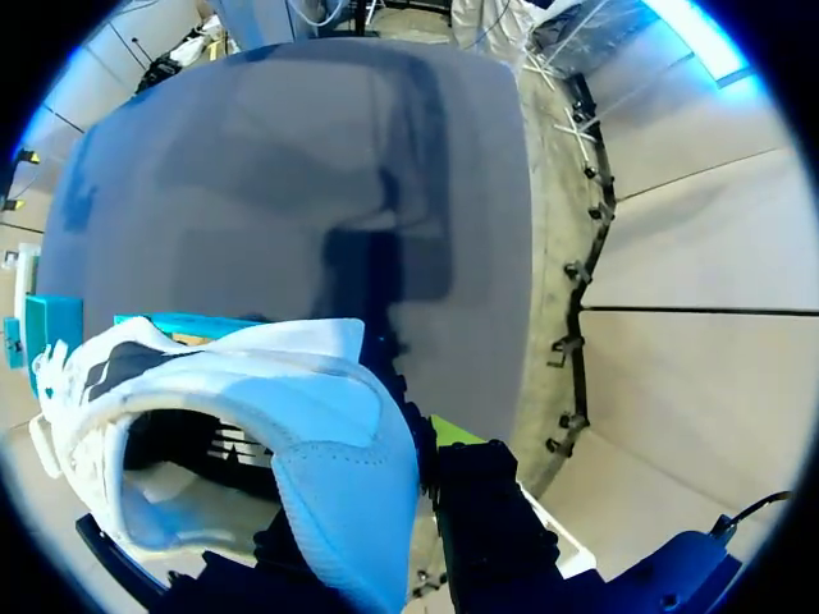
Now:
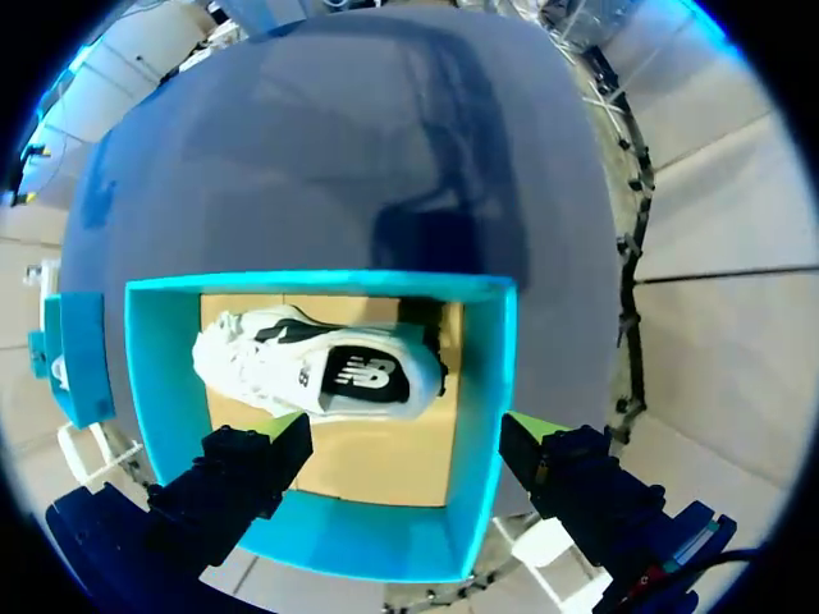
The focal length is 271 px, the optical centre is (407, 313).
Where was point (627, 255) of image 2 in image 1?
[577, 280]
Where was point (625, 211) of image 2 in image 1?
[580, 238]
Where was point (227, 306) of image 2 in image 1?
hidden
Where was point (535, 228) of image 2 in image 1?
[448, 283]
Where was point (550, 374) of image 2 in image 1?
[453, 404]
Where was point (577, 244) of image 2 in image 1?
[488, 297]
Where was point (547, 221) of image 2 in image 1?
[460, 276]
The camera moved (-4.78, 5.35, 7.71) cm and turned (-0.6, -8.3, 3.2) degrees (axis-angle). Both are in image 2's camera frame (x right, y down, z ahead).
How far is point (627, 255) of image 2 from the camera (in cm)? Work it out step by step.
Match in image 1: (577, 280)
Lens distortion: too large to triangulate
Depth by eye ≈ 102.2 cm
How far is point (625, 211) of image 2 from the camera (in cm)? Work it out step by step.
Match in image 1: (580, 238)
Lens distortion: too large to triangulate
Depth by eye ≈ 102.5 cm
